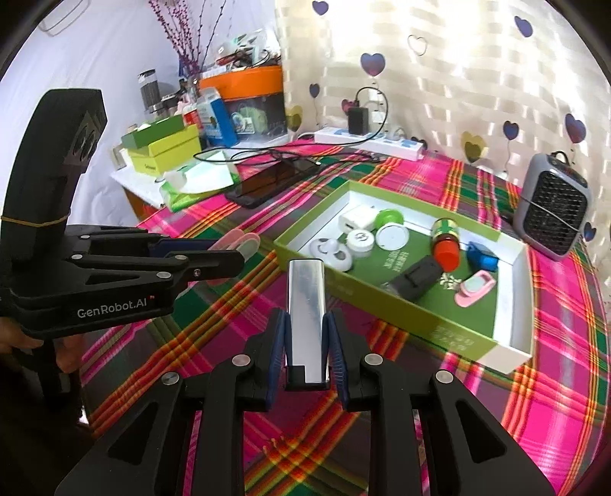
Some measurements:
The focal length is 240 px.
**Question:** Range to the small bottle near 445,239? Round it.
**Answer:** 20 cm

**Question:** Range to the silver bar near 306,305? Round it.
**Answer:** 12 cm

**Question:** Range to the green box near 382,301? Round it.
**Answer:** 16 cm

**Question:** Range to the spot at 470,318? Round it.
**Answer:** 17 cm

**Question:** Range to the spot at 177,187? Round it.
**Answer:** 32 cm

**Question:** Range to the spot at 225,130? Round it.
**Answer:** 55 cm

